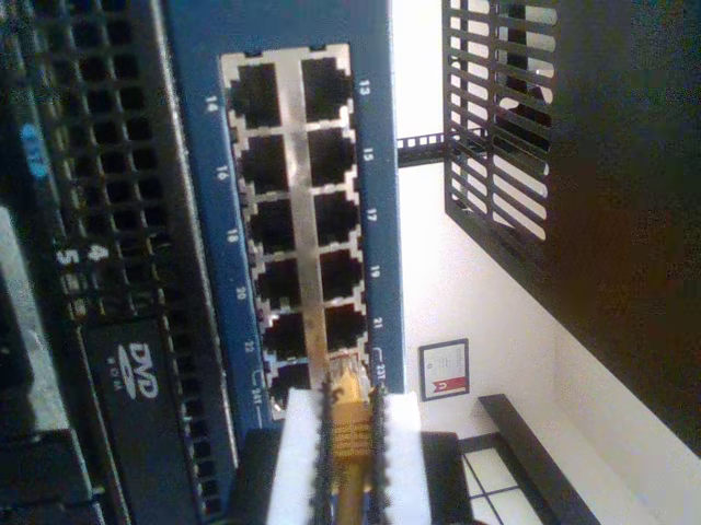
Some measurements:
* **the blue switch @ (x=192, y=66) to the point at (x=394, y=84) dist:** 40mm
* **the blue switch @ (x=192, y=66) depth estimate:** 125mm
* **direct distance the point at (x=239, y=240)–the point at (x=390, y=124):** 40mm
* **camera depth of the point at (x=538, y=442):** 3847mm
* **the point at (x=390, y=124) depth:** 139mm
* **point-to-point distance the point at (x=667, y=193)–the point at (x=538, y=442):** 3823mm
* **farthest of the point at (x=394, y=84) and the point at (x=638, y=147):** the point at (x=638, y=147)
